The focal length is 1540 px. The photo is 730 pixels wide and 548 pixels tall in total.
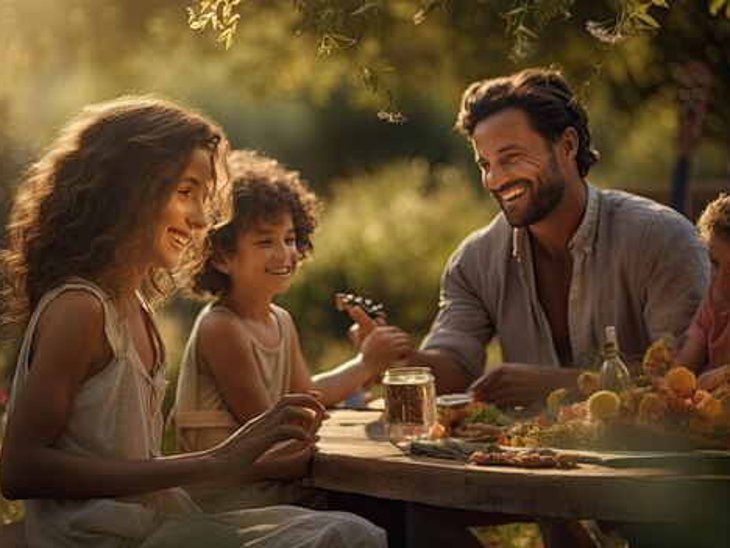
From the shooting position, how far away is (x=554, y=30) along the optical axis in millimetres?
10486

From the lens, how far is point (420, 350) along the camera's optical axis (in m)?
5.25

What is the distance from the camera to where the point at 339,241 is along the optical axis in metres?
14.7

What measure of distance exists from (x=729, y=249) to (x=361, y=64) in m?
1.10

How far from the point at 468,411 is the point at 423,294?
9036 millimetres

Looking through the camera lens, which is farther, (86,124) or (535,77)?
(535,77)

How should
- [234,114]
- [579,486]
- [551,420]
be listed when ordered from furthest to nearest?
[234,114] > [551,420] > [579,486]

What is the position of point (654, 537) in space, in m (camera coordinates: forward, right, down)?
(3.49, 0.65, 0.60)

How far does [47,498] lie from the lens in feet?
11.0

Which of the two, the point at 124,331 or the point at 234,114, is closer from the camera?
the point at 124,331

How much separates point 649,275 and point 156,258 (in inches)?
80.9

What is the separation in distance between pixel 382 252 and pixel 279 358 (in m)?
9.66

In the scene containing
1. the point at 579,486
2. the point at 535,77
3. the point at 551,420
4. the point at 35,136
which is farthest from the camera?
the point at 35,136

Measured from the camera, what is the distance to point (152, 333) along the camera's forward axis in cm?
367

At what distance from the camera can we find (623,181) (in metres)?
23.1

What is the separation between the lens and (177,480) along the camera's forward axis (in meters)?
3.32

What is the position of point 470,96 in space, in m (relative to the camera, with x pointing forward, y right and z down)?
(5.12, 0.35, -0.59)

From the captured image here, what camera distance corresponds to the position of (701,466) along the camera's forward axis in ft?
10.6

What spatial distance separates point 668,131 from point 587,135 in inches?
524

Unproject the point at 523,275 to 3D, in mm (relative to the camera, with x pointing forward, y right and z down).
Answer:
(5284, 543, 5)

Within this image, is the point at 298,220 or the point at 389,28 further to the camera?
the point at 389,28

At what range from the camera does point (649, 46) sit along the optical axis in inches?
434

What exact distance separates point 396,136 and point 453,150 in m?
1.06
